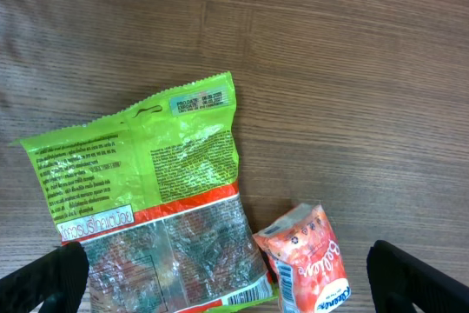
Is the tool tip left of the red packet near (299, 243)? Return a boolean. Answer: true
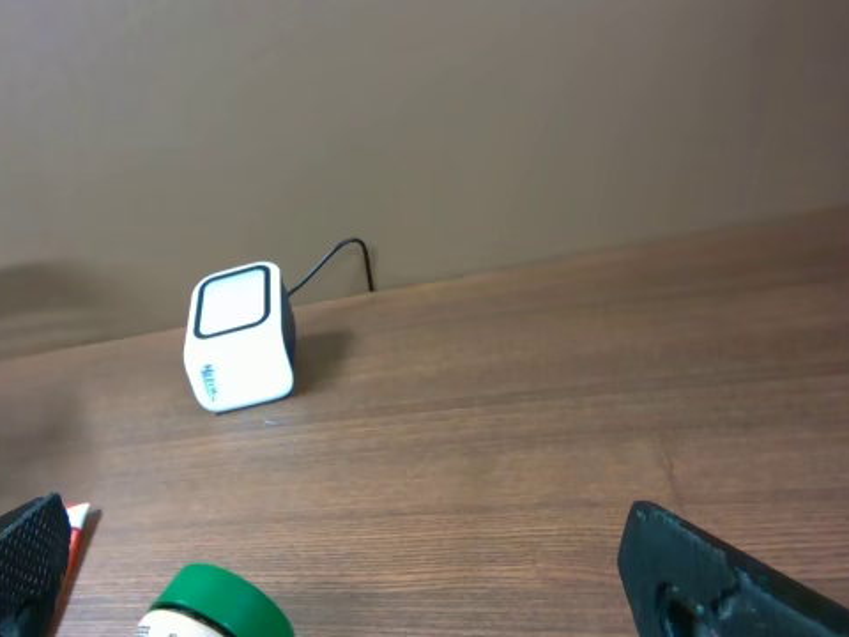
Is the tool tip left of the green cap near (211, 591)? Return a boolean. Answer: false
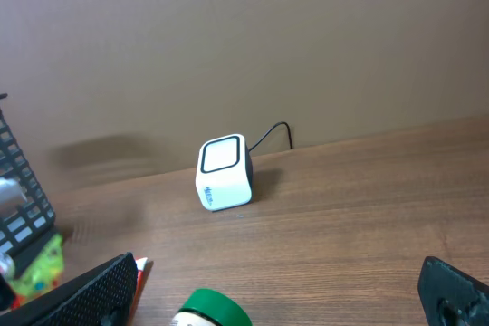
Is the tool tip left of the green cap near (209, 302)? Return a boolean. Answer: false
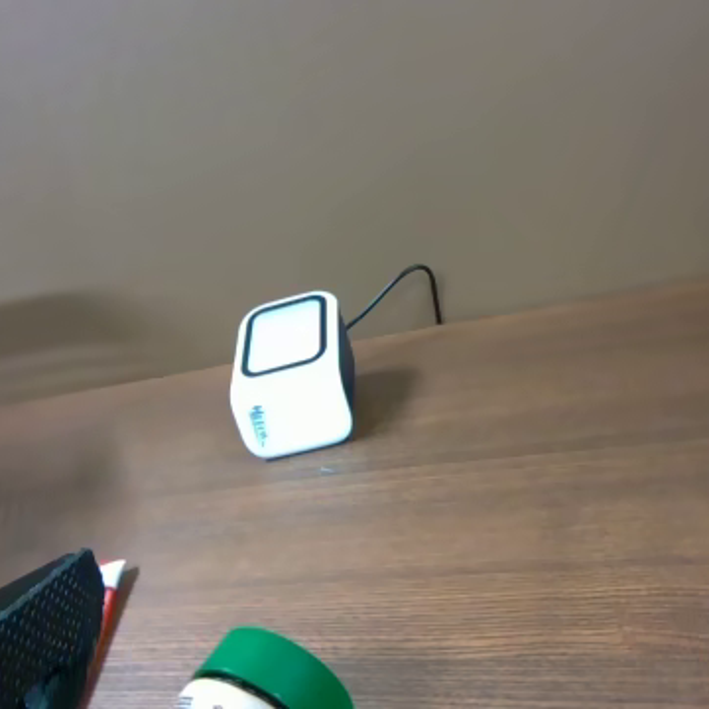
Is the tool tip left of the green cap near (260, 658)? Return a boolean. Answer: false
